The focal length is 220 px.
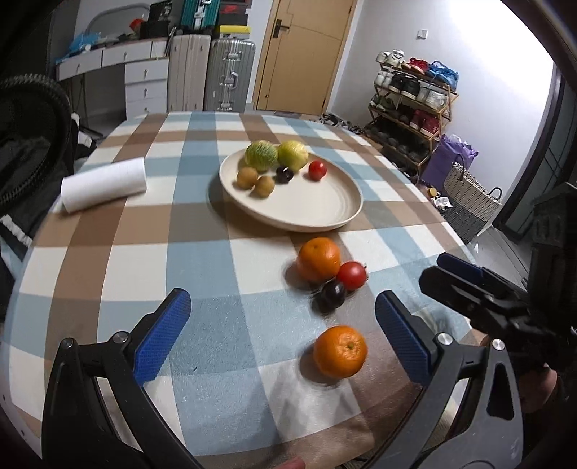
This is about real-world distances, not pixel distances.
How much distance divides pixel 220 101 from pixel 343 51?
1.76 metres

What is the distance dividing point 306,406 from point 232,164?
0.30m

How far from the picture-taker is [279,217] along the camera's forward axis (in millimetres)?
265

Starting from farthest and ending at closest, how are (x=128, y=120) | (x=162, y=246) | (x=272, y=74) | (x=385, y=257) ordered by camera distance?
(x=272, y=74) → (x=128, y=120) → (x=385, y=257) → (x=162, y=246)

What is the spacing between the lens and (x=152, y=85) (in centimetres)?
122.4

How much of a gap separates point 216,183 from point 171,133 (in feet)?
0.73

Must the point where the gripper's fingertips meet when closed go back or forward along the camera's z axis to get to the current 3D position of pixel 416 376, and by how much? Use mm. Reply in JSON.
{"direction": "back", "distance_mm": 72}

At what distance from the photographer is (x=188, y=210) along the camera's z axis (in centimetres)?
24.5

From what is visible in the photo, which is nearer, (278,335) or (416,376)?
(416,376)

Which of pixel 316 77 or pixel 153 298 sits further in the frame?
pixel 316 77

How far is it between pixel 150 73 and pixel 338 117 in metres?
2.21

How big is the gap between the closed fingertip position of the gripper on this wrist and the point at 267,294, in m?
0.07

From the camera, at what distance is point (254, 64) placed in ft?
6.14

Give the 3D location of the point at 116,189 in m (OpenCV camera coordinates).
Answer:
(-0.205, -0.046, 0.215)

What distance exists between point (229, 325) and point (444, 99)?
180.2 cm

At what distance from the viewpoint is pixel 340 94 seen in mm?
2418

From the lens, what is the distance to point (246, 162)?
332 mm

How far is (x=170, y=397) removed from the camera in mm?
106

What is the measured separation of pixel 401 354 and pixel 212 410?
127 millimetres

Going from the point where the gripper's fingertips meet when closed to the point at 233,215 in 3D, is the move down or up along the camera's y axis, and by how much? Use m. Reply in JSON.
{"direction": "up", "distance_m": 0.048}

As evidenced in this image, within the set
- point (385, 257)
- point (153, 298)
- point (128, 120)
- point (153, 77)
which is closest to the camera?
point (153, 298)

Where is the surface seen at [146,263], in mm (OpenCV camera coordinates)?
(-129, 36, 181)

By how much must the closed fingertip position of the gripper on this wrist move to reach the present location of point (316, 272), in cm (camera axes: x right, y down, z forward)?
(2.9, 0.5, 5.7)

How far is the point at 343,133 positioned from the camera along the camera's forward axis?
2.049ft

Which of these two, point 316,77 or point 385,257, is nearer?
point 385,257

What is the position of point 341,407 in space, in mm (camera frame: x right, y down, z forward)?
(45, 139, 124)

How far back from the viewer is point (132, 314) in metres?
0.14
